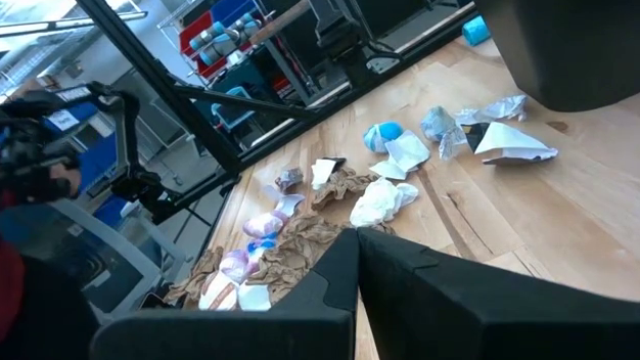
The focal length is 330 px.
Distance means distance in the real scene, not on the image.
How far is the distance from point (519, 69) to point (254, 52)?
261.3 centimetres

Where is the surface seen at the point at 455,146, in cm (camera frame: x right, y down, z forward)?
(14.9, -3.6, 36.2)

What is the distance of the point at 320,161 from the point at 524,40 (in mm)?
305

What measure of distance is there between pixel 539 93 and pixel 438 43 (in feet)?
1.290

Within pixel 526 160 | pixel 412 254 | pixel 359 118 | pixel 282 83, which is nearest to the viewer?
pixel 412 254

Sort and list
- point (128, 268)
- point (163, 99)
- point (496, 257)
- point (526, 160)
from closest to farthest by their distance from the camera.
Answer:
point (496, 257) < point (526, 160) < point (163, 99) < point (128, 268)

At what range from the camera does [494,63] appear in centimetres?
48.2

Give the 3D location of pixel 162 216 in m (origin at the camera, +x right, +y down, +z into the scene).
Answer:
(-0.418, 0.096, 0.877)

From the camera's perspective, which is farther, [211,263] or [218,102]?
[218,102]

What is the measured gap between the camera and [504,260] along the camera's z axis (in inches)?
9.35

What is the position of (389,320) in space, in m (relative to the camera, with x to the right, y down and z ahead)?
(0.013, 0.026, 0.060)

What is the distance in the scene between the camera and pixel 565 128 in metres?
0.301

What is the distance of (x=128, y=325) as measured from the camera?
36 mm

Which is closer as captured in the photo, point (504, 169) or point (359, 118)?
point (504, 169)

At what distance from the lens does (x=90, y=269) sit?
1.184 meters

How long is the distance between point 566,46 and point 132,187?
87.9cm

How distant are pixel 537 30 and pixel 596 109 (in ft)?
0.319

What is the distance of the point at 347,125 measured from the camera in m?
0.640

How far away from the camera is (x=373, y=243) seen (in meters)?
0.088

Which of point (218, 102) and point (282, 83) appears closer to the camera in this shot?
point (218, 102)

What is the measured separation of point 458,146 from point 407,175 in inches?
2.55

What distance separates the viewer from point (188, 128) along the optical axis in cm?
75.1

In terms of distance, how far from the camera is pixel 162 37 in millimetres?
4222
